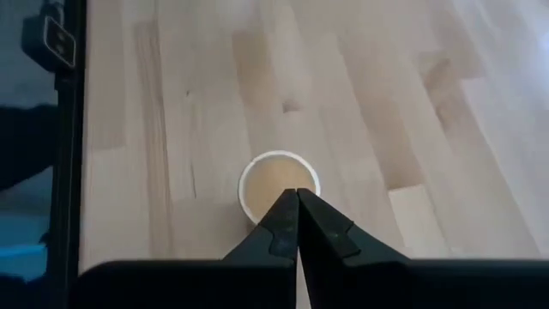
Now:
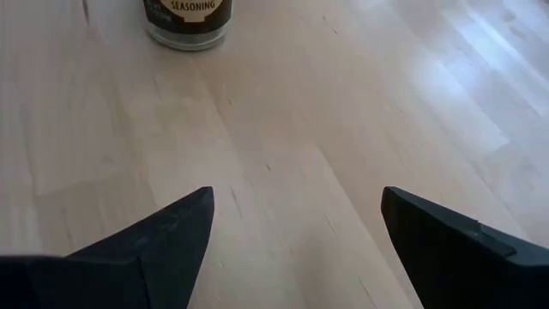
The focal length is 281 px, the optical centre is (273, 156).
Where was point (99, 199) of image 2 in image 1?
[259, 39]
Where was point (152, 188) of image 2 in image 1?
[277, 39]
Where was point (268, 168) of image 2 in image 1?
[322, 40]
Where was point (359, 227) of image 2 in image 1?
[354, 67]
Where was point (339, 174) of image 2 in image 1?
[353, 47]
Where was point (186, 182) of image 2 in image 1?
[289, 39]
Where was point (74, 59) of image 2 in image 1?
out of view
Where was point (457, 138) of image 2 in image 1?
[424, 43]
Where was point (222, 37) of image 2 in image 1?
out of view
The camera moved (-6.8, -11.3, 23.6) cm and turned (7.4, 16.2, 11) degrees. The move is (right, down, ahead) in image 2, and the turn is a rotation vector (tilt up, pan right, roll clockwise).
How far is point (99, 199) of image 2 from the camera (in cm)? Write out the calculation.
Same point in image 1: (259, 39)
Lens distortion: small
Without the rotation = (259, 39) rotated by (-7.4, -16.2, -11) degrees = (159, 86)
Parallax in y = 86 - 199 = -113 px
Pixels from centre = 86 - 156 = -70 px
Depth = (focal length × move down - pixels from centre × move ahead) / parallax = (281 × (-11.3) - (-70) × 23.6) / (-113) = (-3175.3 - (-1652)) / (-113) = -1523.3 / (-113) = 13.5 cm
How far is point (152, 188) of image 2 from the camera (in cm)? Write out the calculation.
Same point in image 1: (277, 39)
Lens distortion: small
Without the rotation = (277, 39) rotated by (-7.4, -16.2, -11) degrees = (178, 84)
Parallax in y = 84 - 188 = -104 px
Pixels from centre = 84 - 156 = -72 px
Depth = (focal length × move down - pixels from centre × move ahead) / parallax = (281 × (-11.3) - (-72) × 23.6) / (-104) = (-3175.3 - (-1699.2)) / (-104) = -1476.1 / (-104) = 14.2 cm
